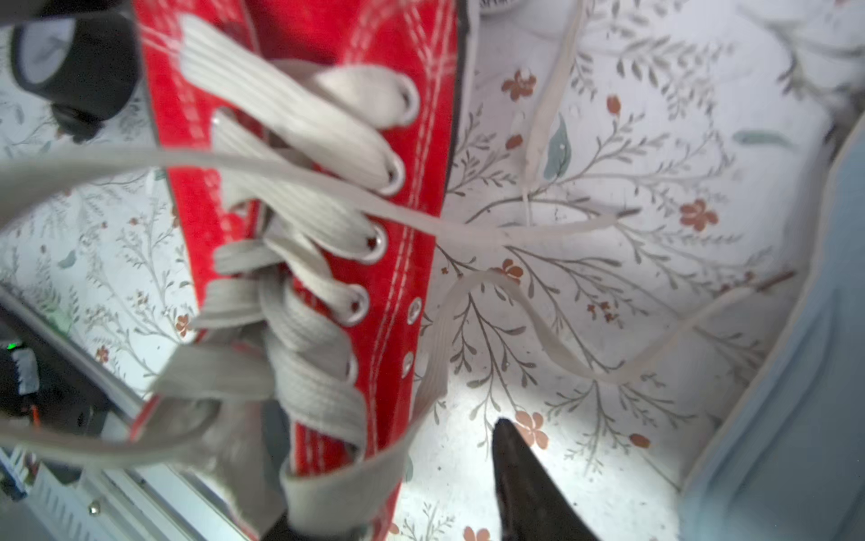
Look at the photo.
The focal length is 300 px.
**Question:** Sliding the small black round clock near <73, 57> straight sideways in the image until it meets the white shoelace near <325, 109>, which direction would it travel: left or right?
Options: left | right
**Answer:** right

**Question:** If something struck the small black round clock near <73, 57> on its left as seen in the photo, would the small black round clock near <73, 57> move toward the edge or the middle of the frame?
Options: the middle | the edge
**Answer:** the middle

